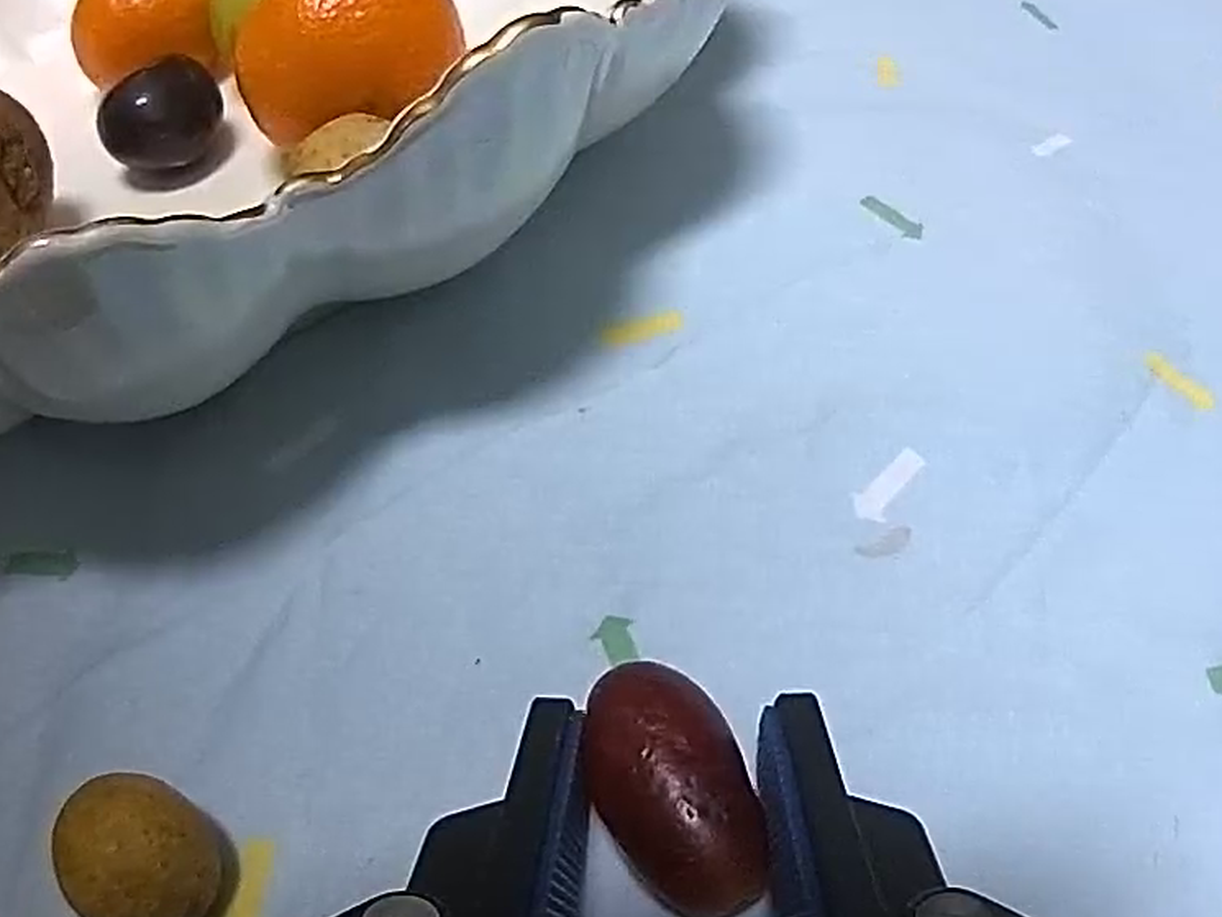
(1) Looking from the camera, where would a wedge on the dark red oblong fruit at (668, 780) stop it from drifting sideways into the small brown fruit at (140, 862), left or right?
A) left B) right
Solution: A
(2) If a printed copy of the photo were rotated by 180 degrees twice, where would the small brown fruit at (140, 862) be, right or left?
A) right B) left
Solution: B
(3) Sharing only one half of the picture, left or right, which half would mostly leave out the pale blue cloth at (322, 602)?
A) left B) right
Solution: B
(4) Should a person facing the camera turn right to look at the pale blue cloth at (322, 602)?
A) no B) yes
Solution: B
